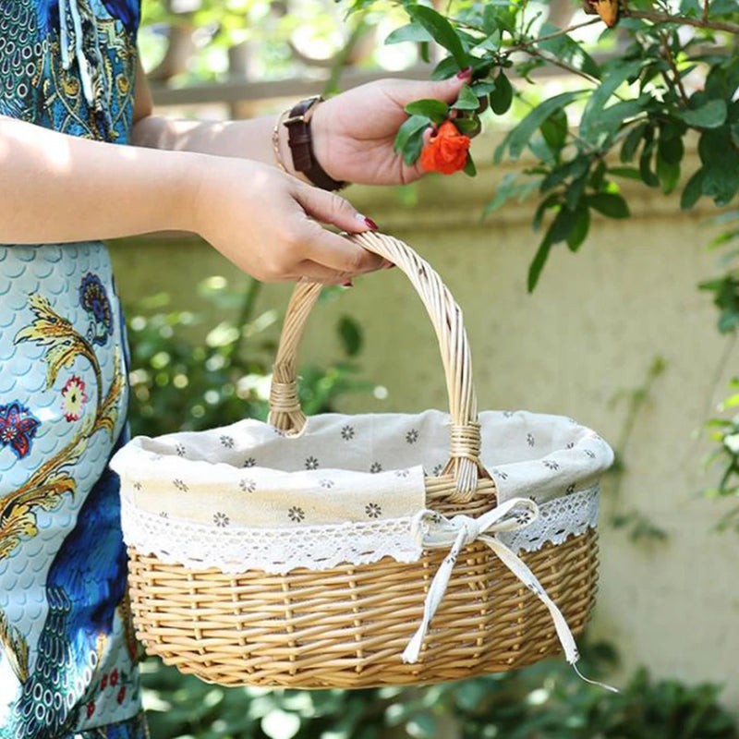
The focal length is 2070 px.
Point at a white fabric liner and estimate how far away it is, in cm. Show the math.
Pixel: (340, 488)
Endpoints: (126, 502), (610, 462)
Size in the image = √((610 - 126)² + (502 - 462)²) = 486 px
True size ≈ 32.7 cm
Distance from the camera = focal length · true size / size in the image = 2070 · 32.7 / 486 = 139.3 cm
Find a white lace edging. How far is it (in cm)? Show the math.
Pixel: (328, 538)
Endpoints: (128, 545), (594, 526)
Size in the image = √((594 - 128)² + (545 - 526)²) = 466 px
True size ≈ 30.9 cm
Distance from the camera = focal length · true size / size in the image = 2070 · 30.9 / 466 = 137.3 cm
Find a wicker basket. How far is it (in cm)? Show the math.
Pixel: (381, 591)
Endpoints: (167, 661), (592, 528)
Size in the image = √((592 - 167)² + (661 - 528)²) = 445 px
True size ≈ 29.8 cm
Distance from the camera = focal length · true size / size in the image = 2070 · 29.8 / 445 = 138.6 cm
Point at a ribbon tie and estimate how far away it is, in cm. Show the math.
Pixel: (485, 533)
Endpoints: (420, 511), (616, 690)
Size in the image = √((616 - 420)² + (690 - 511)²) = 265 px
True size ≈ 17.3 cm
Distance from the camera = focal length · true size / size in the image = 2070 · 17.3 / 265 = 135.1 cm
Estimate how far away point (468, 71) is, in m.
1.563
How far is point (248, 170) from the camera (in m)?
1.407
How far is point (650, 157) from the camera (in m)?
1.719
